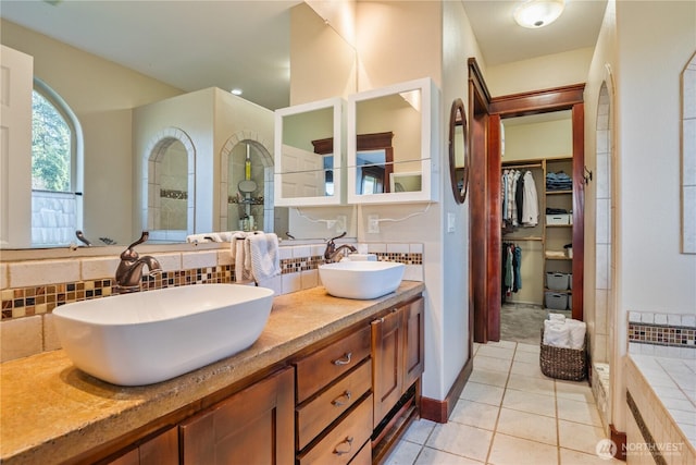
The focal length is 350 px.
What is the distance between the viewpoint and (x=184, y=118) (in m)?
1.25

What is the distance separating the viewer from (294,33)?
1902mm

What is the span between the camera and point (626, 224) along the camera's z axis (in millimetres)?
1713

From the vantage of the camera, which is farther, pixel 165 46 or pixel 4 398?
pixel 165 46

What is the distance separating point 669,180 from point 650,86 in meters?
0.46

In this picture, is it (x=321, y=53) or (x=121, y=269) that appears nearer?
(x=121, y=269)

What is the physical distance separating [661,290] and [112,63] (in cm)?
246

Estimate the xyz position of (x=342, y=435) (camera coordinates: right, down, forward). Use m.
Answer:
(-0.02, 0.72, 1.23)

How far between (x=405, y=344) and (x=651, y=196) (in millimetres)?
1400

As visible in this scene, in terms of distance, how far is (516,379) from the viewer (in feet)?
8.64

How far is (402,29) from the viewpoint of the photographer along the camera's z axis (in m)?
2.15

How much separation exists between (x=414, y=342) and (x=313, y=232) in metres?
0.85

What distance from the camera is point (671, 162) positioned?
5.46 ft

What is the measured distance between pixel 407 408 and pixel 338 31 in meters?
2.33

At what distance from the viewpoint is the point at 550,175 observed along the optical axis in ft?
15.9

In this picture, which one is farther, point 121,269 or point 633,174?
point 633,174

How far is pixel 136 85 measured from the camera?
1110 mm

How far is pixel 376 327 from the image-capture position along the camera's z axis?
147cm

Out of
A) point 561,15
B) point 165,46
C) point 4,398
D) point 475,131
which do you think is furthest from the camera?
point 475,131

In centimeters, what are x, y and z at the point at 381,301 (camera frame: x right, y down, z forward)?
(15, 30, 154)

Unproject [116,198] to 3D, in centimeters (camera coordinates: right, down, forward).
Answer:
(-71, -10, 107)

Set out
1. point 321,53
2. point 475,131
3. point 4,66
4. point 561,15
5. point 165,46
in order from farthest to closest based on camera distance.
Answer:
1. point 475,131
2. point 561,15
3. point 321,53
4. point 165,46
5. point 4,66

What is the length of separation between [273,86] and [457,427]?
7.00 feet
